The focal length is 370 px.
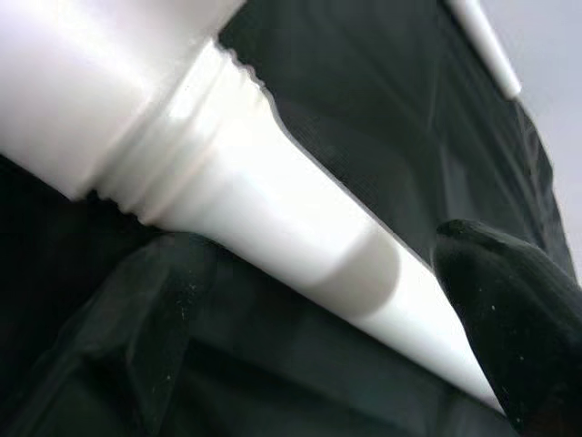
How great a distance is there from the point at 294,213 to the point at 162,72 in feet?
0.147

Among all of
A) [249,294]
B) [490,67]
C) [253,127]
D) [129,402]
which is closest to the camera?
[129,402]

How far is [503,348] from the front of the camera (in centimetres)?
7.0

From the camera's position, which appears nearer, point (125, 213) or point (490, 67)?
point (125, 213)

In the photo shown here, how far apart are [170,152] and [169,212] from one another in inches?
0.62

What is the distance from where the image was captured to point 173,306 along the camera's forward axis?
0.071 metres

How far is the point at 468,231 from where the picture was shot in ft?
0.279

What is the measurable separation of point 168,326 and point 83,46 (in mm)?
52

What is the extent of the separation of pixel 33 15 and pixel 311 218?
0.070 meters

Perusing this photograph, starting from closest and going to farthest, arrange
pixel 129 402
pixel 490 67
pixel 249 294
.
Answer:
pixel 129 402, pixel 249 294, pixel 490 67

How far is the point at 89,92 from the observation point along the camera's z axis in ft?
0.211

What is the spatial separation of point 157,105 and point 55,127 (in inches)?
0.73

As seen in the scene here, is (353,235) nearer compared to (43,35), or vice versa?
(43,35)

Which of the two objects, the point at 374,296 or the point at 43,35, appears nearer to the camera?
the point at 43,35

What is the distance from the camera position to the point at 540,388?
0.203ft

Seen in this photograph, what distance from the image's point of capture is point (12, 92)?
6.2 cm

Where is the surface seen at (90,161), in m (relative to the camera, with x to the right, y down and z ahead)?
(-0.038, -0.011, 0.069)

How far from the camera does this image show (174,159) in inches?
2.98

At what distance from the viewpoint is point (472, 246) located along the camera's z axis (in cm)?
8.0

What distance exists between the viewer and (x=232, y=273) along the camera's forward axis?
0.377ft

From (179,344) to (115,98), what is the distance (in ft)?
0.163

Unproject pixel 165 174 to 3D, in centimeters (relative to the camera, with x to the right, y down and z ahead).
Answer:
(-2.7, -0.9, 7.8)

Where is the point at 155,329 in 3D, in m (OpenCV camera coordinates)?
(-0.024, 0.019, 0.064)
